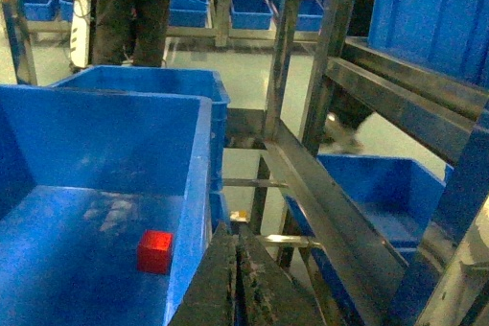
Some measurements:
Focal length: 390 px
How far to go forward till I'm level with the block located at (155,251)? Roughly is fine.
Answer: 25 centimetres.
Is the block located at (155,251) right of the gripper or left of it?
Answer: For the block located at (155,251), it's left.
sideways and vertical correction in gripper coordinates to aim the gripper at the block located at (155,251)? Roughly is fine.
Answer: It's 6 centimetres left and 26 centimetres down.
